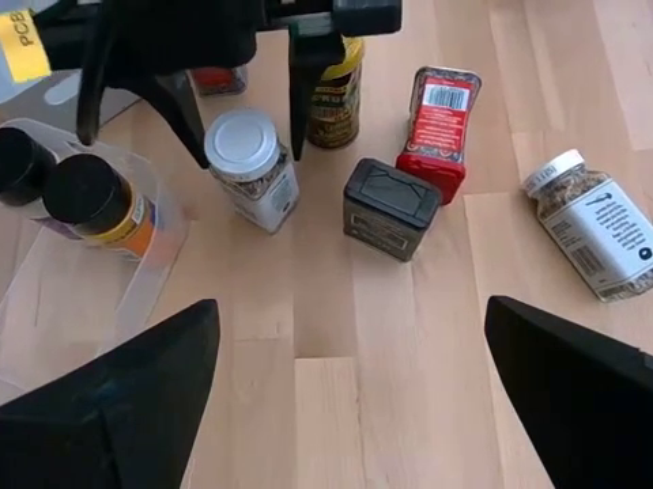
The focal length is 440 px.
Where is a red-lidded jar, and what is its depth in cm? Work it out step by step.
Pixel: (429, 160)
Endpoints: (409, 127), (464, 139)
Size in pixels = sqrt((464 - 409)^2 + (139 - 127)^2) = 56 px
Real size: about 3.8 cm
Depth = focal length * real size / size in pixels = 440 * 3.8 / 56 = 29.9 cm
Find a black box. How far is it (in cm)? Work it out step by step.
Pixel: (389, 198)
Endpoints: (344, 188), (428, 228)
Size in pixels = sqrt((428 - 344)^2 + (228 - 188)^2) = 93 px
Real size: about 5.7 cm
Depth = focal length * real size / size in pixels = 440 * 5.7 / 93 = 27.0 cm
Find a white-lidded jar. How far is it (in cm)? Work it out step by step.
Pixel: (250, 160)
Endpoints: (222, 186), (288, 153)
Size in pixels = sqrt((288 - 222)^2 + (186 - 153)^2) = 74 px
Real size: about 4.7 cm
Depth = focal length * real size / size in pixels = 440 * 4.7 / 74 = 27.9 cm
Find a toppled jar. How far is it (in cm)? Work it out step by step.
Pixel: (607, 238)
Endpoints: (550, 162), (648, 290)
Size in pixels = sqrt((648 - 550)^2 + (290 - 162)^2) = 161 px
Real size: about 10.7 cm
Depth = focal length * real size / size in pixels = 440 * 10.7 / 161 = 29.2 cm
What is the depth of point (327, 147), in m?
0.375
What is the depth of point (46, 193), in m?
0.258
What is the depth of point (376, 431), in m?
0.313
